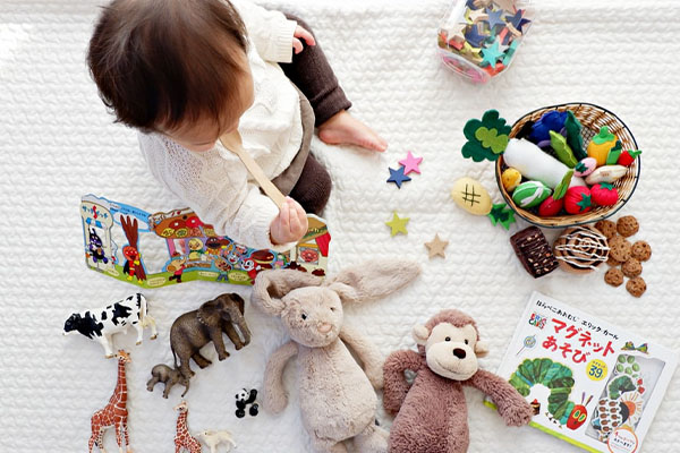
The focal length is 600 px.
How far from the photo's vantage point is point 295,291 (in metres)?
0.96

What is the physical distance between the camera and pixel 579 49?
41.8 inches

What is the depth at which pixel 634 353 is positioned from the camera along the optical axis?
100 cm

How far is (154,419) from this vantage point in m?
1.01

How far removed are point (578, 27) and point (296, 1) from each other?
509 millimetres

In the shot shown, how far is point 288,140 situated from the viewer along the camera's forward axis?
93 cm

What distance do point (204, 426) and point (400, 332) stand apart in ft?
1.21

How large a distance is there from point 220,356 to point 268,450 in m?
0.18

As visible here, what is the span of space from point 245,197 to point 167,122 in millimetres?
225

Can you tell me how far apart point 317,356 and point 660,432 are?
0.58 m

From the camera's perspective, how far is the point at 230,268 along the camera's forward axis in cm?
101

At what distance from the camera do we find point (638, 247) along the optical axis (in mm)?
1013

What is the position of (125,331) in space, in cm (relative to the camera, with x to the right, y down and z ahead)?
(-37, 18, 101)

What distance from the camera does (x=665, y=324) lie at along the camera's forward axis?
1008mm

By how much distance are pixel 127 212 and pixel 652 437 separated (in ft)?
3.10

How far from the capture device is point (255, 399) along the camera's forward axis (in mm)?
1004

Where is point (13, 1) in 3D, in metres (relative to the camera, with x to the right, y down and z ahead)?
(-0.60, -0.41, 1.10)

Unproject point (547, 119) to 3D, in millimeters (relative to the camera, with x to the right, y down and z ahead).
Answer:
(338, -174, 966)
